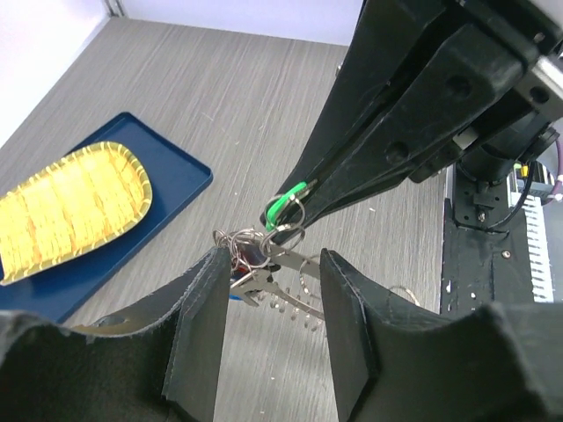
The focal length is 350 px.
- Tell me how far into the scene the spot at <489, 40> sits, measured from the camera. (in centimetres)
= 9.7
- What's the depth to the spot at <214, 272> in centimetres?
= 11.1
- Less than 20 centimetres between the lens and the spot at <335, 302>? Yes or no?
= yes
- Tell me the distance from the viewpoint to the spot at <120, 60>. (in centimetres)
= 66.6
- Along the viewing direction, how far away is the spot at <386, 316> in centimetres?
= 7.5
- Need to know if the spot at <80, 140> is further from the camera than the spot at <242, 389>. Yes or no?
= yes
- Using depth, how far is the spot at <335, 302> from the spot at <80, 140> in centimetres?
= 59.6
